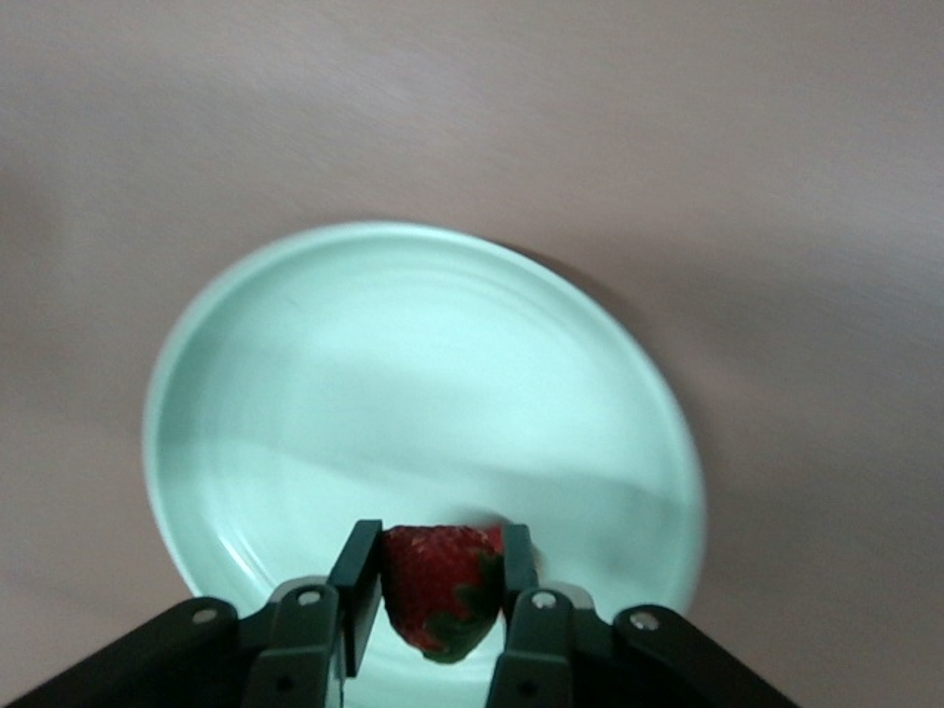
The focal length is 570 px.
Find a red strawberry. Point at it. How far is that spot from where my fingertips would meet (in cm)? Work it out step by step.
Where the fingertips would meet: at (440, 576), depth ≈ 16.4 cm
Red strawberry: at (440, 575), depth ≈ 12.9 cm
Forward = object depth − fingertip depth = 12.9 − 16.4 = -3.5 cm
Right of the fingertips ≈ 0.2 cm
Down from the fingertips ≈ -1.3 cm
Distance = √(forward² + right² + down²) = √((-3.5)² + 0.2² + (-1.3)²) = 3.7 cm
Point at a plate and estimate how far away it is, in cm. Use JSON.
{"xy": [391, 372], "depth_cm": 21.2}
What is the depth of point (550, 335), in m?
0.195
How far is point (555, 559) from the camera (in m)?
0.219
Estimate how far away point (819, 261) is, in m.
0.181
